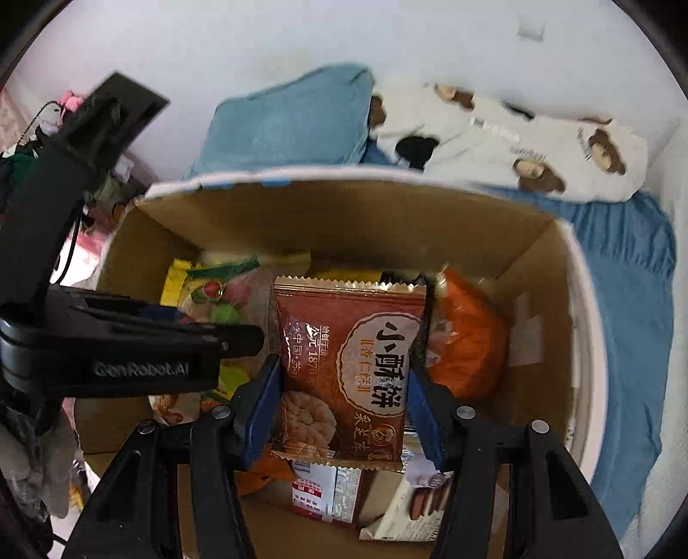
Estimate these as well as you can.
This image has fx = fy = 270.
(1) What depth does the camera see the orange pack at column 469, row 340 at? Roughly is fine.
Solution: Approximately 6 inches.
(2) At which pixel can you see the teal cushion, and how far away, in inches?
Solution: column 293, row 121, 34 inches
